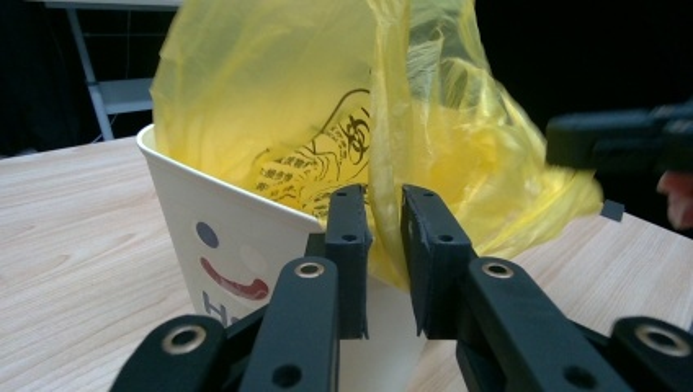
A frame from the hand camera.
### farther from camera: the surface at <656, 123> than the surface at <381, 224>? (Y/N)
Y

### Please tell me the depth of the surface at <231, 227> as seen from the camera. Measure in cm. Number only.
15.0

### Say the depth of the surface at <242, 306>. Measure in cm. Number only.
17.9

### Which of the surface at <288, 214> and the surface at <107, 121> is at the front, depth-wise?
surface at <288, 214>

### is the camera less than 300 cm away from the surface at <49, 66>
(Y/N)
Y

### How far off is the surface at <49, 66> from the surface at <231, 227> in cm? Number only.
193.2

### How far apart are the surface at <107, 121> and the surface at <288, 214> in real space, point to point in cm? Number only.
183.6

